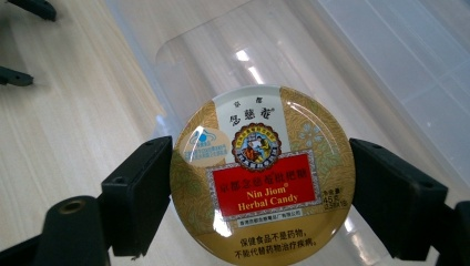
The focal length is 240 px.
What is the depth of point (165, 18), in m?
0.286
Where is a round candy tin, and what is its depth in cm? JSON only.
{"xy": [262, 180], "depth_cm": 7.8}
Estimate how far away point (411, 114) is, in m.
0.256
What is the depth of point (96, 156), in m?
0.245
